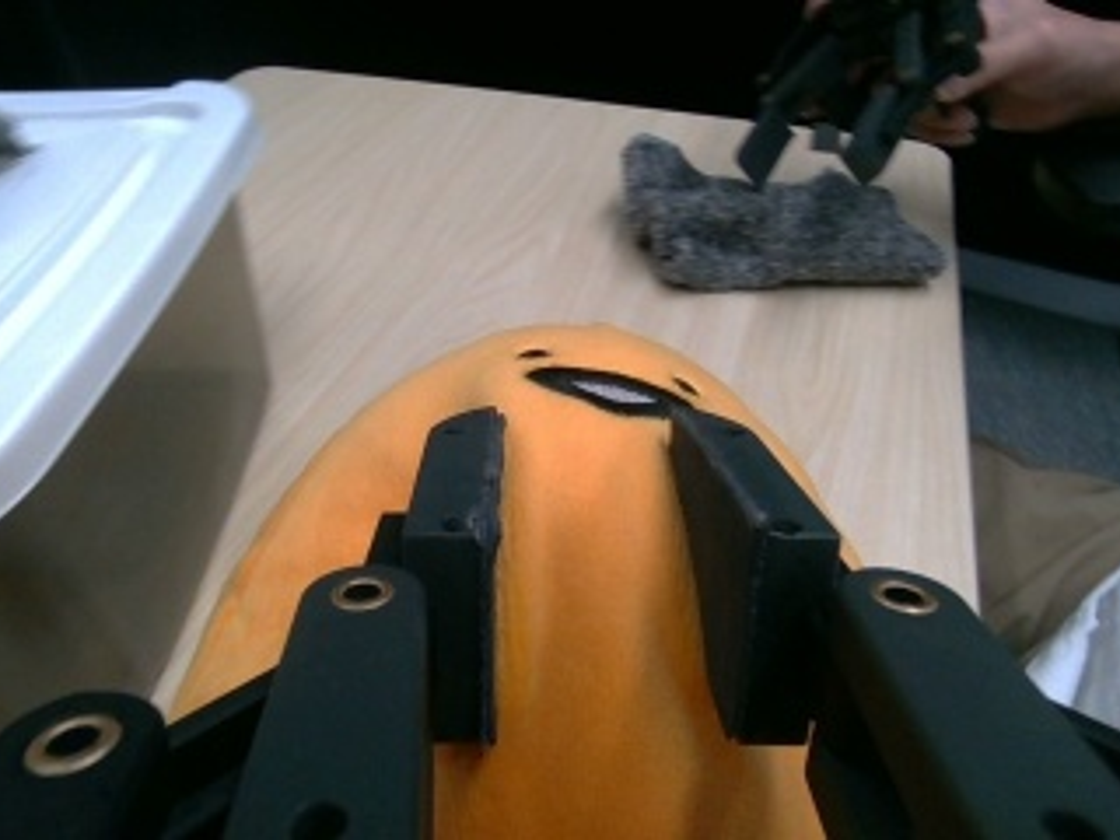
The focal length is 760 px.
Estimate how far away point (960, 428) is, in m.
0.34
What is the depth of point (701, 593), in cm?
9.4
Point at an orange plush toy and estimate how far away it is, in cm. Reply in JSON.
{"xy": [614, 761], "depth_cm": 8.9}
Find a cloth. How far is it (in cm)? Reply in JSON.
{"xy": [726, 236], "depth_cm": 42.2}
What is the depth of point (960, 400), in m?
0.36
